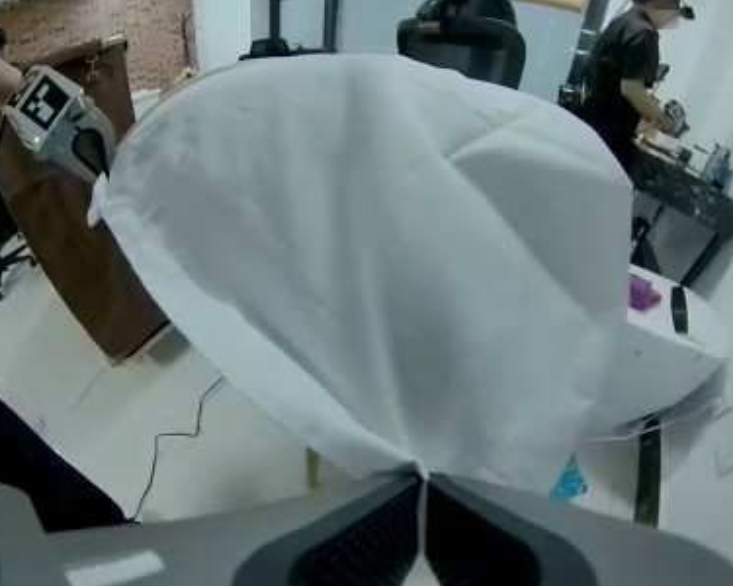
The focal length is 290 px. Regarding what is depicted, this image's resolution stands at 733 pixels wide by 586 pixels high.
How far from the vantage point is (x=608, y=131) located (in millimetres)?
953

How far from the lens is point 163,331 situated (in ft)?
3.279

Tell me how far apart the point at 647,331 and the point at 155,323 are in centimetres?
154.5

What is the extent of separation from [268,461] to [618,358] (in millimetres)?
1115

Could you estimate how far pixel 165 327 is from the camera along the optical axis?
1.005 meters

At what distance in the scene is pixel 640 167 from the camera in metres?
0.755

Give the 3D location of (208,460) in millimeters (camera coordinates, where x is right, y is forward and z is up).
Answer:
(-525, 825, -508)

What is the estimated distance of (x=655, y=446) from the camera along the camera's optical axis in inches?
24.58

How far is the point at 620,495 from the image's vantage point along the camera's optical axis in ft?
1.997

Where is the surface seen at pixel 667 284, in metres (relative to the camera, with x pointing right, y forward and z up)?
(1.024, 0.703, 0.067)

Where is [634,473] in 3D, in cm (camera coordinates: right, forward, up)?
(91.8, 64.5, -62.3)

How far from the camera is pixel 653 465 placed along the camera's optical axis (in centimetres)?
58.6

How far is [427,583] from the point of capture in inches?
21.05

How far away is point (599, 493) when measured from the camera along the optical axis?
638 mm

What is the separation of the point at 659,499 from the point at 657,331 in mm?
551
